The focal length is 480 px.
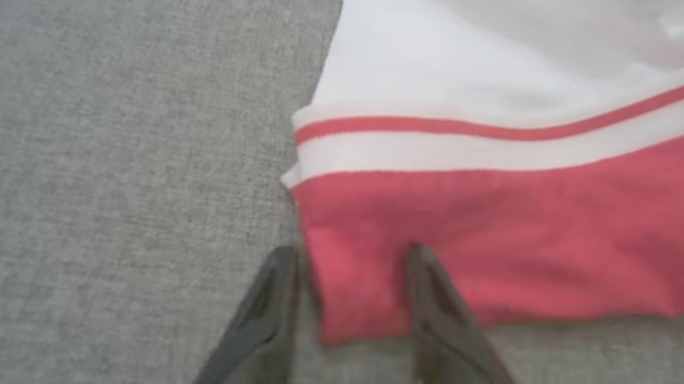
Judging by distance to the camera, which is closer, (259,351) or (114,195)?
(259,351)

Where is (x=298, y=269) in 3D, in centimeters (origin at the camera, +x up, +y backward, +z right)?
(-1.6, -10.0, -0.9)

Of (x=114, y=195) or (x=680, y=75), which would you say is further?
(x=680, y=75)

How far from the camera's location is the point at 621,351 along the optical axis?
10.6cm

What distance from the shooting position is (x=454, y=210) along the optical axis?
10.6 cm

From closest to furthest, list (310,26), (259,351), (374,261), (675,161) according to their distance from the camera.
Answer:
(259,351), (374,261), (675,161), (310,26)

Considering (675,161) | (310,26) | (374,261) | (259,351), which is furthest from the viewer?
(310,26)

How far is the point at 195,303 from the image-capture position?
9.3 cm

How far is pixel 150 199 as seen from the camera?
103 millimetres

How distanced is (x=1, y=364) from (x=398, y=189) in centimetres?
8.1

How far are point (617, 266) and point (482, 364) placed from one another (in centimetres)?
5.8

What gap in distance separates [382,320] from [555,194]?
5.3 cm

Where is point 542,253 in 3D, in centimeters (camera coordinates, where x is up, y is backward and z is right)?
(-1.4, -10.7, 4.6)

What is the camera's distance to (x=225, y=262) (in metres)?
0.098

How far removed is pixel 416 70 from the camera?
0.135 meters

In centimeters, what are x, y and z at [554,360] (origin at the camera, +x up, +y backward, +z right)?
(-3.7, -10.2, 4.7)

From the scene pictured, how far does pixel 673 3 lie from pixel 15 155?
0.193m

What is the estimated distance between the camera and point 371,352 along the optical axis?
0.313 feet

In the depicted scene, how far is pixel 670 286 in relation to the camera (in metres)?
0.110

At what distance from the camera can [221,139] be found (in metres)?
0.115

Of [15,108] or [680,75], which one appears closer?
[15,108]

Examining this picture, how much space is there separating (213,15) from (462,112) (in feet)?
0.252

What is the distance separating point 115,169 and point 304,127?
4.3cm
